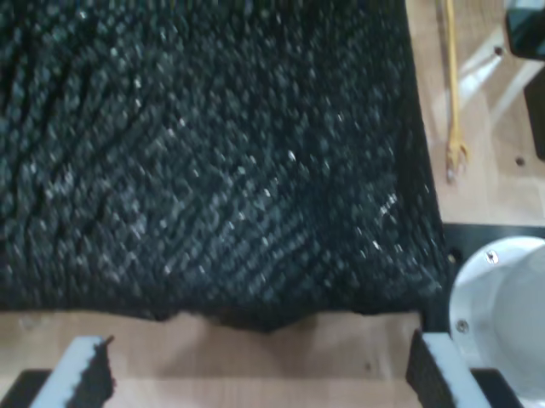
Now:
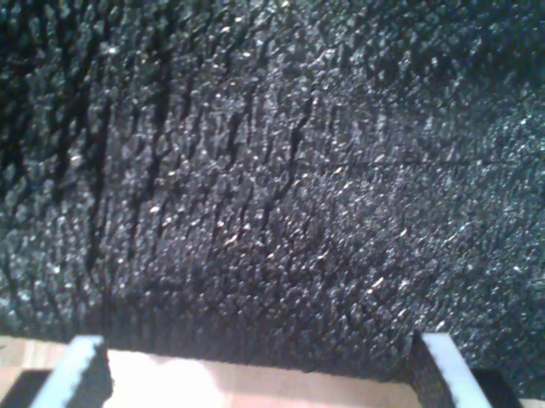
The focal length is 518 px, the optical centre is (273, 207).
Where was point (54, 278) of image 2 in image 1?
out of view
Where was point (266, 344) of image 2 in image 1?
[19, 286]
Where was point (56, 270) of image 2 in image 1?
out of view
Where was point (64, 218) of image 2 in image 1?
out of view
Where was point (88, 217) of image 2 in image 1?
out of view
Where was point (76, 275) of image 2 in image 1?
out of view
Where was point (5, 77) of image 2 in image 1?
out of view
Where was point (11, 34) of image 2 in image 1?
out of view
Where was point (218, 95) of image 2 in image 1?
out of view
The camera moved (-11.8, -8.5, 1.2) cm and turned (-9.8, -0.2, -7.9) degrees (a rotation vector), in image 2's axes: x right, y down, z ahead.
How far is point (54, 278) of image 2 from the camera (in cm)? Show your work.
Same point in image 1: out of view, so can't triangulate
Depth by eye ≈ 23.2 cm
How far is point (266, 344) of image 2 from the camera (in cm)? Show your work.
Same point in image 1: (19, 286)
Lens distortion: small
Without the rotation = (19, 286) rotated by (9.8, 0.2, 7.9) degrees = (20, 162)
Parallax in x = 20 - 266 = -246 px
Pixels from centre = 20 - 273 = -253 px
Depth = (focal length * move right - pixels from centre * move ahead) / parallax = (518 * (-11.8) - (-253) * 1.2) / (-246) = (-6112.4 - (-303.6)) / (-246) = -5808.8 / (-246) = 23.6 cm
